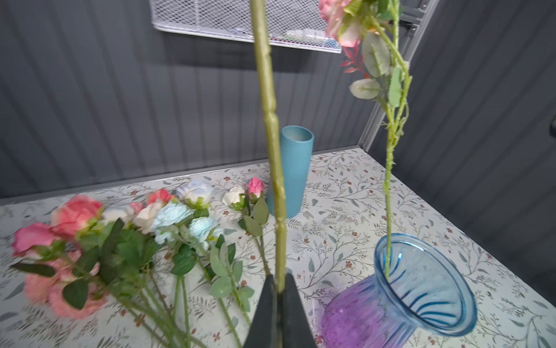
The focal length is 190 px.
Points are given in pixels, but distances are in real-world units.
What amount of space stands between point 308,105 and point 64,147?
26.33 inches

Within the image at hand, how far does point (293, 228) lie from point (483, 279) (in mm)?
476

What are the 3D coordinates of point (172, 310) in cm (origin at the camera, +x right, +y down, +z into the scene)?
(-18.4, 22.0, 33.7)

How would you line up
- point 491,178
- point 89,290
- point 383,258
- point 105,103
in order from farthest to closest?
point 491,178 → point 105,103 → point 89,290 → point 383,258

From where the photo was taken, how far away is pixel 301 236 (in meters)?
0.488

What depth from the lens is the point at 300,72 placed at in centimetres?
59.2

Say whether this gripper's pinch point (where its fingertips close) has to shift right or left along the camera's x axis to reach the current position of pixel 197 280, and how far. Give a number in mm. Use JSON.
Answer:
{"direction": "left", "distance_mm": 156}

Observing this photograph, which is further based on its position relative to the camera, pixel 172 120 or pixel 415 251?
pixel 172 120

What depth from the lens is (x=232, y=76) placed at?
52.0cm

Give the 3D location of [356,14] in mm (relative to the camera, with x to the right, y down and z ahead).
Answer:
(75, -144, 187)

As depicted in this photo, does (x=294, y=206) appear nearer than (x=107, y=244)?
No

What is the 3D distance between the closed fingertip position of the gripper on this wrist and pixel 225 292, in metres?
0.293

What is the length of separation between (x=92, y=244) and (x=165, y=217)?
0.134 m

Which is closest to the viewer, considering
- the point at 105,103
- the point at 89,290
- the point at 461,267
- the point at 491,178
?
the point at 89,290

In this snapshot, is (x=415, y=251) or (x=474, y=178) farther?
(x=474, y=178)

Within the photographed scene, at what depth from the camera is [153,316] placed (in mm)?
321

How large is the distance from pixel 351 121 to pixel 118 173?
82.8cm

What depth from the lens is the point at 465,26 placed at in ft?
1.819

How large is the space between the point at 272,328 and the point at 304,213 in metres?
0.490

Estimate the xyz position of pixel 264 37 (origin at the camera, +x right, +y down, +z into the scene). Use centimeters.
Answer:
(-0.5, -4.3, 6.5)

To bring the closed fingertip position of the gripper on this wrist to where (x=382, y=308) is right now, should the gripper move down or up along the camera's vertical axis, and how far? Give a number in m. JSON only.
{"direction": "down", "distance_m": 0.094}

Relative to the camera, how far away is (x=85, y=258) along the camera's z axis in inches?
12.92

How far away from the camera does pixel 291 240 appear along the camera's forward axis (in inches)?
18.66

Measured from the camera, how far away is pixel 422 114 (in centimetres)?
69.3

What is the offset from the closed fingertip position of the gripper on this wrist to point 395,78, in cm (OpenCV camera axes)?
(11.1, -13.5, 8.8)

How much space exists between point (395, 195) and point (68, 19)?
0.895 m

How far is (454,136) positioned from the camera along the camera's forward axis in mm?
618
